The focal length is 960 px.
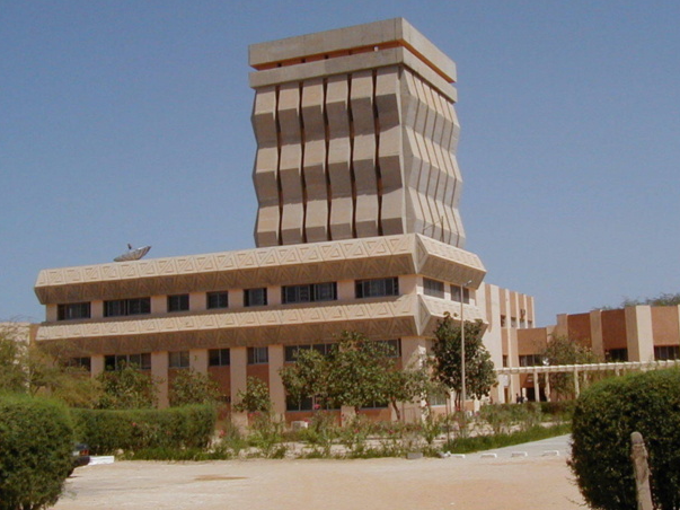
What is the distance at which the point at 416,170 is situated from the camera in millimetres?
76087

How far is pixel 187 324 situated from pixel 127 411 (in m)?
26.0

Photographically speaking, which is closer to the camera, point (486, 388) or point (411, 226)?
point (486, 388)

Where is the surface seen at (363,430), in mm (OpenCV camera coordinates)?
(970, 7174, 39309)

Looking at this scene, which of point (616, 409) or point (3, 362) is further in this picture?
point (3, 362)

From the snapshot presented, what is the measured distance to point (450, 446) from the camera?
37.8m

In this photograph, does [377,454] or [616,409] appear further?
[377,454]

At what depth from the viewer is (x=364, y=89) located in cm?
7656

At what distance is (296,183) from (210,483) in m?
53.6

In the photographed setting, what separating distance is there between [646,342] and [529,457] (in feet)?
164

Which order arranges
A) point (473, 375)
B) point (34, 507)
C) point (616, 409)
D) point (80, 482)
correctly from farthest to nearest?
point (473, 375) > point (80, 482) > point (34, 507) > point (616, 409)

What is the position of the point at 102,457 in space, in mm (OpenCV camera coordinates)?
(-9828, 8360, 39777)

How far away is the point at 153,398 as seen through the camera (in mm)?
67256

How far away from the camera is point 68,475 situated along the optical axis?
18391mm

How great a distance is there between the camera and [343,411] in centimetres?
6169

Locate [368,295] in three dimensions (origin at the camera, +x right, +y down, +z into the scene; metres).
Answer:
(1.90, 2.69, 64.58)

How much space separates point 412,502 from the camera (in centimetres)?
2004

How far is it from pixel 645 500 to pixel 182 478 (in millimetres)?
20078

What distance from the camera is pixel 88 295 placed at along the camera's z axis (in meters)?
74.0

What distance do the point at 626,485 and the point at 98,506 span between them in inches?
505

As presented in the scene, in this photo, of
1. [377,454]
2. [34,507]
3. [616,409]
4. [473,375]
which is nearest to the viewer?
[616,409]

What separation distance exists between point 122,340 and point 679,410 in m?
62.8

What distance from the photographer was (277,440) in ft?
130
